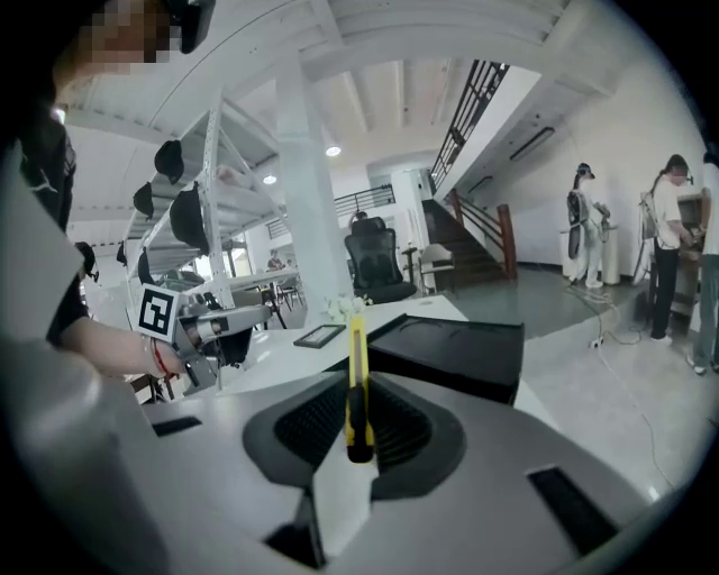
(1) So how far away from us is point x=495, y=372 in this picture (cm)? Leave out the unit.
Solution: 15.5
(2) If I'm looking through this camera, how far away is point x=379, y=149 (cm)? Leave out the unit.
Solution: 510.9
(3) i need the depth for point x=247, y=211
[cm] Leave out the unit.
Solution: 85.6
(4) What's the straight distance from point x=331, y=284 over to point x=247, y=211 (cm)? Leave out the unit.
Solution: 70.0
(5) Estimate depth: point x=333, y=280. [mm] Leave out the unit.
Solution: 862
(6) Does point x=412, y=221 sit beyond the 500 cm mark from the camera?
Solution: no
